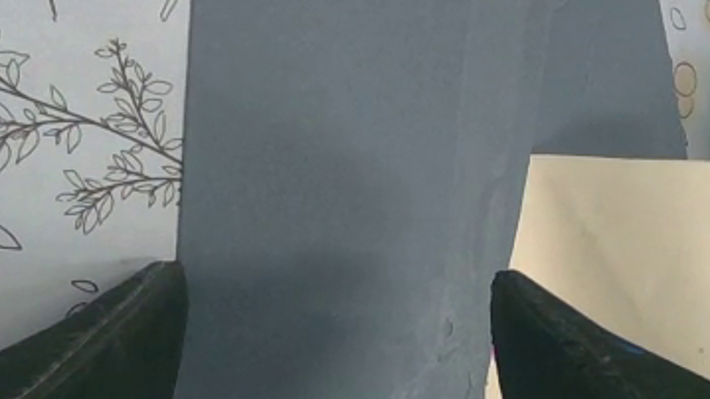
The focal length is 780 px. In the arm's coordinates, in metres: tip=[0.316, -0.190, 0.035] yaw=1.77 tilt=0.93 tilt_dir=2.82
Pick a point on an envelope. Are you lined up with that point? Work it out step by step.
Envelope: at (629, 239)
Where the gripper would land, going straight down: (285, 269)
Offset right in the picture ≈ 0.094 m
Offset up in the picture ≈ 0.000 m
Picture right, in the arm's axes = (cos(yaw), sin(yaw)) = (cos(1.77), sin(1.77)) = (-0.198, 0.980)
Picture up, in the arm's axes = (-sin(yaw), cos(yaw)) = (-0.980, -0.198)
Move = offset right · picture right + offset up · picture up = 0.094 · (-0.198, 0.980) + 0.000 · (-0.980, -0.198) = (-0.019, 0.092) m
Target = tip + move = (0.316, -0.190) + (-0.019, 0.092) = (0.297, -0.098) m
Distance to move = √((-0.019)² + 0.092²) = 0.094 m
Lined up (within 0.02 m)? 0.094 ≥ 0.02, so no
